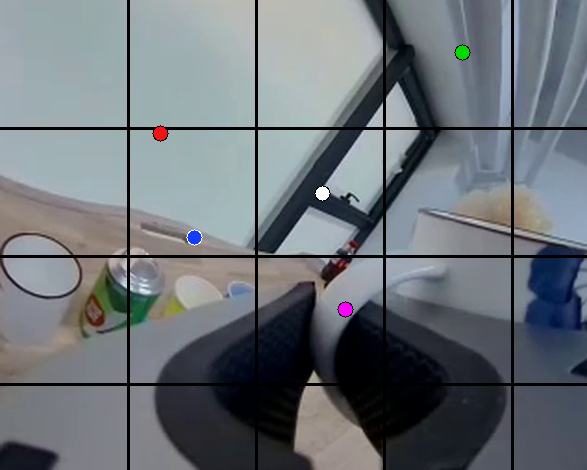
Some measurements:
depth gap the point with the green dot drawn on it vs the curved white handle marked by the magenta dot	77.0 centimeters
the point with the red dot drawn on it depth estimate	77.9 centimeters
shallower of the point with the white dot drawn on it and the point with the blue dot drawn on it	The point with the blue dot drawn on it
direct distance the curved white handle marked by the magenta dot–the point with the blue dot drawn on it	59.2 centimeters
